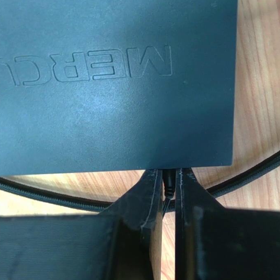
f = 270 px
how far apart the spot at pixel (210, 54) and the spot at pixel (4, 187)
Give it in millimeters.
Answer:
145 mm
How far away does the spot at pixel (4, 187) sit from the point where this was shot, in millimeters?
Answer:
171 mm
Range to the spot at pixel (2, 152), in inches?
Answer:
5.1 in
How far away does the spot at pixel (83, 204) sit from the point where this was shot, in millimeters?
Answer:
170 mm
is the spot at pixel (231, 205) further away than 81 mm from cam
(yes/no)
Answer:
yes
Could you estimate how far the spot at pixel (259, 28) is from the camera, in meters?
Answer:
0.110 m
